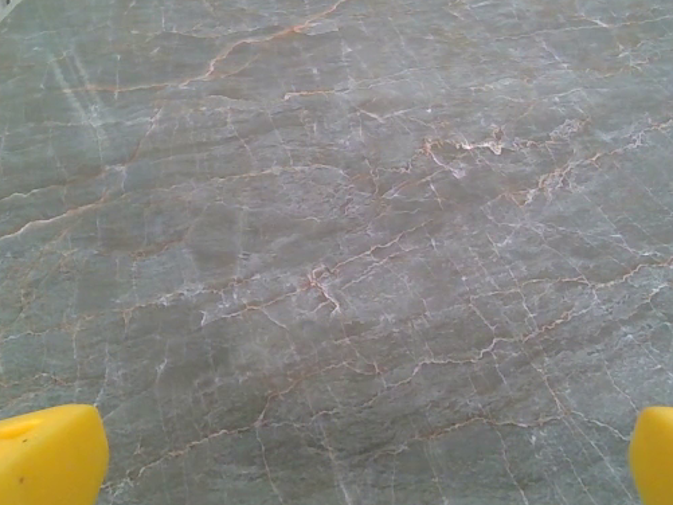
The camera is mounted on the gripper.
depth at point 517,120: 10.1 inches.
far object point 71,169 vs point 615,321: Point 71,169.
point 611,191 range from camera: 8.8 inches.
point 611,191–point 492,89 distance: 3.4 inches.
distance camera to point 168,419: 6.9 inches.
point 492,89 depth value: 10.7 inches.
